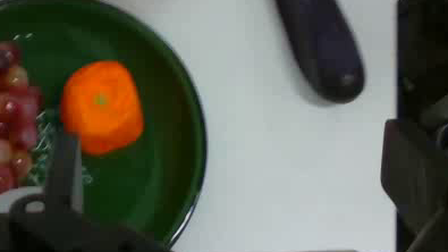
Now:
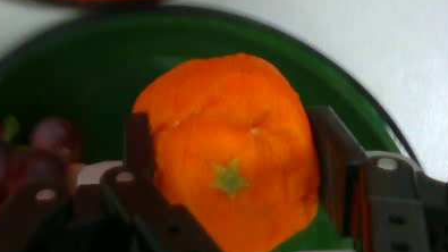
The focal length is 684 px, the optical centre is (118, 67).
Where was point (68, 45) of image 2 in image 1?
[26, 6]
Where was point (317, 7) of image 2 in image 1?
[165, 20]
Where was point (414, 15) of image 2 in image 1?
[214, 34]
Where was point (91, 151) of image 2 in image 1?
[25, 71]
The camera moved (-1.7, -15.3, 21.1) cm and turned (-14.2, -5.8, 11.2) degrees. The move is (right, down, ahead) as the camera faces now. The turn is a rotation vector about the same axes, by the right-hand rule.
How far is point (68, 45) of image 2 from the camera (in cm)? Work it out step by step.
Same point in image 1: (26, 6)
Lens distortion: small
Corrected for the turn = (26, 6) rotated by (14.2, 5.8, -11.2) degrees = (65, -156)
Disparity in y = -156 - 45 = -201 px
Pixels from centre = -156 - 67 = -223 px
Depth = (focal length * move down - pixels from centre * move ahead) / disparity = (684 * (-15.3) - (-223) * 21.1) / (-201) = (-10465.2 - (-4705.3)) / (-201) = -5759.9 / (-201) = 28.7 cm
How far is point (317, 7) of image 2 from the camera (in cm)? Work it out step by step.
Same point in image 1: (165, 20)
Lens distortion: small
Corrected for the turn = (165, 20) rotated by (14.2, 5.8, -11.2) degrees = (211, -174)
Disparity in y = -174 - 7 = -181 px
Pixels from centre = -174 - 67 = -241 px
Depth = (focal length * move down - pixels from centre * move ahead) / disparity = (684 * (-15.3) - (-241) * 21.1) / (-181) = (-10465.2 - (-5085.1)) / (-181) = -5380.1 / (-181) = 29.7 cm
